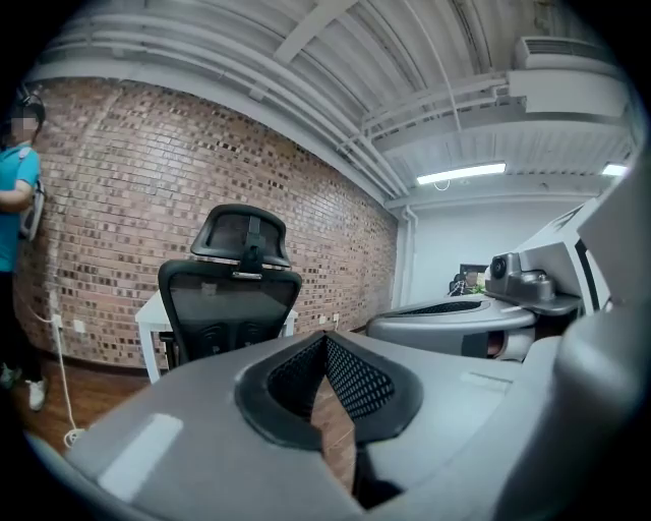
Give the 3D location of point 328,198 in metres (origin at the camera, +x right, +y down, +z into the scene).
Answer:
(0.026, -0.749, 1.814)

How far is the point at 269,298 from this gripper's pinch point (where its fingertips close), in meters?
0.510

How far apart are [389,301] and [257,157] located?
3411mm

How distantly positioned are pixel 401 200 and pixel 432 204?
1.977 feet

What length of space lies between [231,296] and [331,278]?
1.501 metres

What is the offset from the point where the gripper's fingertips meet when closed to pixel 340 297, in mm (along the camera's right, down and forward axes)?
(186, 464, 1926)

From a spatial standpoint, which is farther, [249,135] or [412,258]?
[412,258]

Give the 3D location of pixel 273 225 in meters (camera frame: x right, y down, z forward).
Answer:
(-0.194, -0.126, 0.539)

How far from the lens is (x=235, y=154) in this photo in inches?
41.16

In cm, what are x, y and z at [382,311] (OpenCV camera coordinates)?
(119.8, 110.1, 301.8)

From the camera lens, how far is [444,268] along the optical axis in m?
2.552

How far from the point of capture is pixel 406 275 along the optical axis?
113.17 inches

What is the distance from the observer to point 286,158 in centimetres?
138.9

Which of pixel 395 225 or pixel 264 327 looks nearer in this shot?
pixel 264 327

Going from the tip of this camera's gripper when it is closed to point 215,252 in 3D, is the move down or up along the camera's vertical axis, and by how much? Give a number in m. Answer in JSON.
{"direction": "up", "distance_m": 0.073}

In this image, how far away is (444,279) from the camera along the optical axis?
252.8 centimetres

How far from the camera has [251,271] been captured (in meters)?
0.436

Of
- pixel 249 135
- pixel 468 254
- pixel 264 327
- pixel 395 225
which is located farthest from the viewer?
pixel 395 225

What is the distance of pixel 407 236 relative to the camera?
117.58 inches

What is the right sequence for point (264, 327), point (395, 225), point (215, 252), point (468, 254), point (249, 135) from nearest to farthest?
point (215, 252)
point (264, 327)
point (249, 135)
point (468, 254)
point (395, 225)

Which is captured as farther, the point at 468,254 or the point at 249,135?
the point at 468,254

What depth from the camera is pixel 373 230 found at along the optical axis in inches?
102.61

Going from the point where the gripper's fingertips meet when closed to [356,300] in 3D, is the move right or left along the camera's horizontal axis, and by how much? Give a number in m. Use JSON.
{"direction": "right", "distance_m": 0.467}

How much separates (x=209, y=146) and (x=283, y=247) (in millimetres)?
1200

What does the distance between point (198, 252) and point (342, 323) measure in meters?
2.053

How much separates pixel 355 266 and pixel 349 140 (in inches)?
65.00

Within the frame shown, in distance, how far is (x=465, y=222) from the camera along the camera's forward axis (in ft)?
7.689
